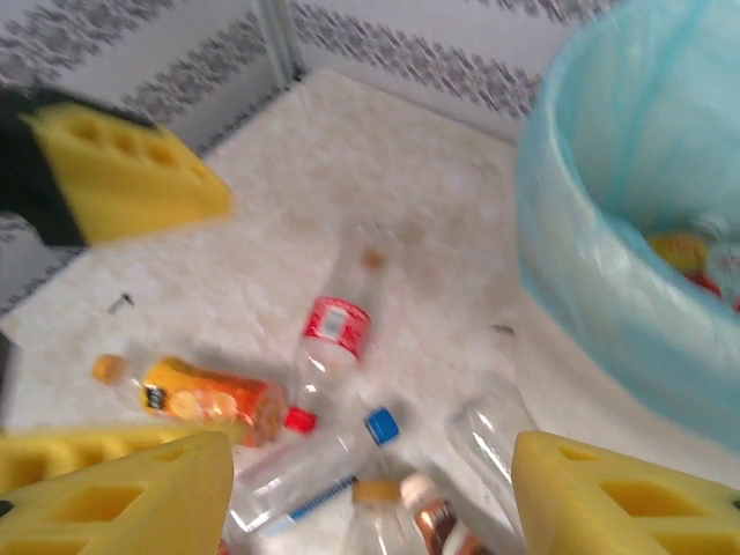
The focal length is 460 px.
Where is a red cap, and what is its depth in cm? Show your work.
Pixel: (298, 421)
Edge pixels: (287, 416), (314, 426)
Span in pixels = √((314 - 287)² + (426 - 416)²) = 29 px
Real span ≈ 2.7 cm
Depth = focal length · real span / span in pixels = 460 · 2.7 / 29 = 42.8 cm
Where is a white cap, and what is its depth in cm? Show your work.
Pixel: (417, 486)
Edge pixels: (401, 497), (429, 479)
Span in pixels = √((429 - 401)² + (497 - 479)²) = 33 px
Real span ≈ 2.8 cm
Depth = focal length · real span / span in pixels = 460 · 2.8 / 33 = 39.0 cm
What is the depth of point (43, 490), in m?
0.067
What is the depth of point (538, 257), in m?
0.223
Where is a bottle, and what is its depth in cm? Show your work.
Pixel: (302, 474)
Edge pixels: (291, 440), (327, 500)
Span in pixels = √((327 - 291)² + (500 - 440)²) = 70 px
Real span ≈ 6.8 cm
Depth = focal length · real span / span in pixels = 460 · 6.8 / 70 = 44.7 cm
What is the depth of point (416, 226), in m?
0.569
